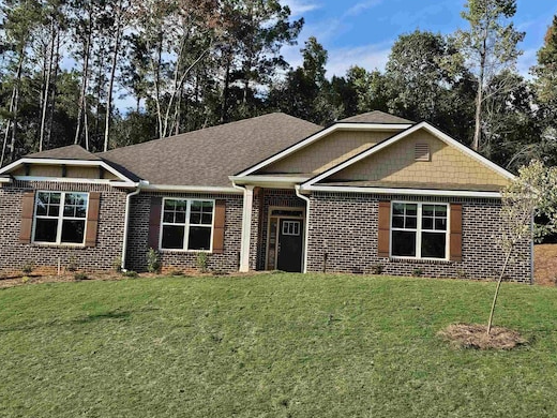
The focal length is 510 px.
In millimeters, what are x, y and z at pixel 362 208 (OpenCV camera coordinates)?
(2309, -17, 13931)

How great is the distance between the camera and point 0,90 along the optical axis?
3362 centimetres

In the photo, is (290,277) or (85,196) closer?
(290,277)

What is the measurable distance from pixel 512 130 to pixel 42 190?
2792cm

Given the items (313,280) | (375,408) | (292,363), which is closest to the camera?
(375,408)

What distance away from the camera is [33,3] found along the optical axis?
30190 millimetres

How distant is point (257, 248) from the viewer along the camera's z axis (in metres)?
15.2

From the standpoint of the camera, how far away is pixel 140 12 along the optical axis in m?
31.9

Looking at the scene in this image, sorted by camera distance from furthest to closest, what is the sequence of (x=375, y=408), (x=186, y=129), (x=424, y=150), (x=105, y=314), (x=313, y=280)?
(x=186, y=129) > (x=424, y=150) > (x=313, y=280) > (x=105, y=314) > (x=375, y=408)

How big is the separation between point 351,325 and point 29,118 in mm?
36995

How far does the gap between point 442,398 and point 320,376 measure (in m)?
1.60

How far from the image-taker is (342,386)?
6.66 m

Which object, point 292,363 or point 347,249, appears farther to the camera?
point 347,249

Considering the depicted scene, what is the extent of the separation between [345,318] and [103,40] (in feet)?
106

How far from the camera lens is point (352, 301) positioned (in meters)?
10.3

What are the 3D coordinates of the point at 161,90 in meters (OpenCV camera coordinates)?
(-8.55, -8.62, 36.48)

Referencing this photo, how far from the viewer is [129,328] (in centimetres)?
920

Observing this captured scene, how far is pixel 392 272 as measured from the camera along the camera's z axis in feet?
45.1

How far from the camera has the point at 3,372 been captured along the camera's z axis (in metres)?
7.51

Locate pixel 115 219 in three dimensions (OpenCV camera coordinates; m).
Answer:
(-4.86, 0.30, 14.96)

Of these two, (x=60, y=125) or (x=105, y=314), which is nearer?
(x=105, y=314)

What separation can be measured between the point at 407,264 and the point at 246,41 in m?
28.1

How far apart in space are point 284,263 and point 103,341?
776cm
